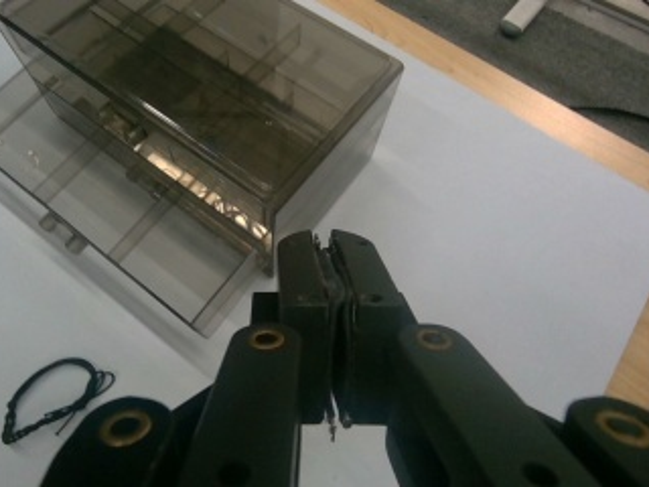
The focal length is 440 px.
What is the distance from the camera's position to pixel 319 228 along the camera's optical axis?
33.9 centimetres

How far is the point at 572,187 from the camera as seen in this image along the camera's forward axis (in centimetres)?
37.9

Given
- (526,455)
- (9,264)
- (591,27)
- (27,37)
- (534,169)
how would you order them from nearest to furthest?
(526,455)
(27,37)
(9,264)
(534,169)
(591,27)

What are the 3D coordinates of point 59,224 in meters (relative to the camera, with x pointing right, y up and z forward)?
(-0.171, 0.012, 0.269)

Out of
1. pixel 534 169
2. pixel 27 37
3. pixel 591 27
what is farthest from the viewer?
pixel 591 27

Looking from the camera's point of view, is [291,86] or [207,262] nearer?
[291,86]

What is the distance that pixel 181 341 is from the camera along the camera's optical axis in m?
0.296

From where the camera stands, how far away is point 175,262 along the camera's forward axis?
12.48 inches

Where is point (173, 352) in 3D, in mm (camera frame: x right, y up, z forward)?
(-103, -74, 293)

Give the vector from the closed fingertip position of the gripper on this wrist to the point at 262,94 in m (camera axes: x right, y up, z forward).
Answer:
(-0.037, 0.097, 0.154)

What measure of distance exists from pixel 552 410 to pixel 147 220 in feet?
1.035

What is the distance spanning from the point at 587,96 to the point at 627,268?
113.9 cm

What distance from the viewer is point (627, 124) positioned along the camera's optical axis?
4.149 feet

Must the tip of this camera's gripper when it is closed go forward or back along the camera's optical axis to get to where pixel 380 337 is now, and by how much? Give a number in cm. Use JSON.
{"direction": "back", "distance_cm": 3.2}

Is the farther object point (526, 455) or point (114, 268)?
point (114, 268)

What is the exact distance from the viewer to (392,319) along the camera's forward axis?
81 millimetres

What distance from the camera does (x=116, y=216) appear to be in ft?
1.070

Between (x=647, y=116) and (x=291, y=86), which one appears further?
(x=647, y=116)

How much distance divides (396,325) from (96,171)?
33.2 cm

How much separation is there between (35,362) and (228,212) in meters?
0.168

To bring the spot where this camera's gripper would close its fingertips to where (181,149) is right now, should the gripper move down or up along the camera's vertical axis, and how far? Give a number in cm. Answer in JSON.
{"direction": "up", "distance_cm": 6.1}

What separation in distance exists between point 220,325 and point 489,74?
0.351 metres

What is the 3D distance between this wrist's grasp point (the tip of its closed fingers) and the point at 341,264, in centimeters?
1.6

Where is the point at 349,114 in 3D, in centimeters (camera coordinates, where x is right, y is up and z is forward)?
(1.4, 7.5, 25.9)

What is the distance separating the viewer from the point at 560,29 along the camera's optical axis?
54.17 inches

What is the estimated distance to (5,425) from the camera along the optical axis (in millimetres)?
261

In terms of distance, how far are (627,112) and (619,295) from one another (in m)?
1.184
